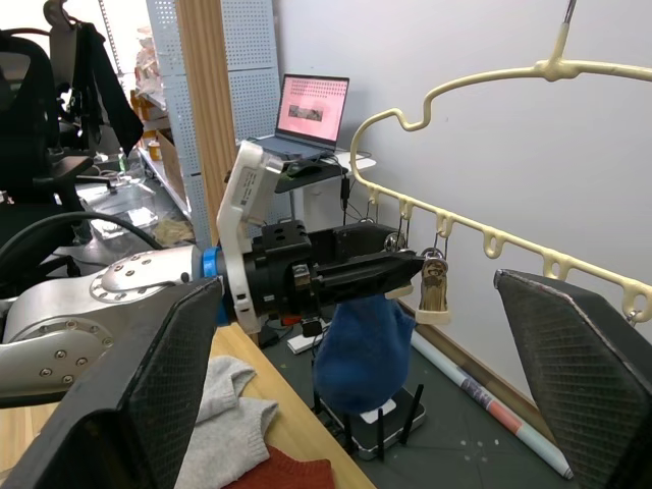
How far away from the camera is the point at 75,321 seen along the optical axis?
208 mm

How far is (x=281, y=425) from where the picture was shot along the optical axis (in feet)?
1.315

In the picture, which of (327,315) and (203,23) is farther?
(203,23)

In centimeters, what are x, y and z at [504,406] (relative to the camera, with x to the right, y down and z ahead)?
(50.6, 46.5, 111.2)

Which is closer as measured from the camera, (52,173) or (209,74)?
(209,74)

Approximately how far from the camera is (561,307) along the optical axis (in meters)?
0.079

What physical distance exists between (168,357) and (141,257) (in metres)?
0.196

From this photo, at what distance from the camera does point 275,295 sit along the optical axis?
23.2 centimetres

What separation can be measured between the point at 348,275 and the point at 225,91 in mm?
338

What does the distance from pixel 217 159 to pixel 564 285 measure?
0.466 m

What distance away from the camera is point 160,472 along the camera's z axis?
0.220 ft

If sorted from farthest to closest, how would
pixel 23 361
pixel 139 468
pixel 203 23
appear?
pixel 203 23, pixel 23 361, pixel 139 468

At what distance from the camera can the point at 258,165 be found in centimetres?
21.5

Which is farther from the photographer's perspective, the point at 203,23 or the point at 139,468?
the point at 203,23

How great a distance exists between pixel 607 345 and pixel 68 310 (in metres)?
0.236

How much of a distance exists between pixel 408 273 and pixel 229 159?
1.106 feet

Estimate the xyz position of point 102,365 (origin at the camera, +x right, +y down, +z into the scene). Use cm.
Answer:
(-3.7, 2.0, 6.5)

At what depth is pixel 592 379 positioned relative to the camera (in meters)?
0.070

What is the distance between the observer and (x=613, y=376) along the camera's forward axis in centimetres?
6.4

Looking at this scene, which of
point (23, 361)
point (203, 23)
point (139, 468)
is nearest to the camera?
point (139, 468)

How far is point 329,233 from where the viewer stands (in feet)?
0.904

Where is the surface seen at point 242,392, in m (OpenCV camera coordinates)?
(-0.091, 0.164, 0.433)

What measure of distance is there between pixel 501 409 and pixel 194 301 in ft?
4.038
